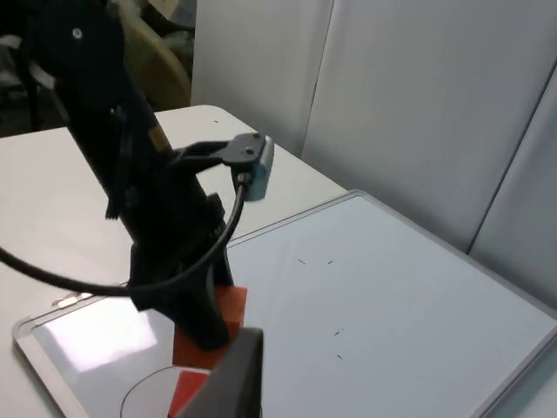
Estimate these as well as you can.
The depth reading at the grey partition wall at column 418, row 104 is 84.1 centimeters.
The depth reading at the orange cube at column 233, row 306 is 42.5 centimeters.
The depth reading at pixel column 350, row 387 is 57.4 centimeters.
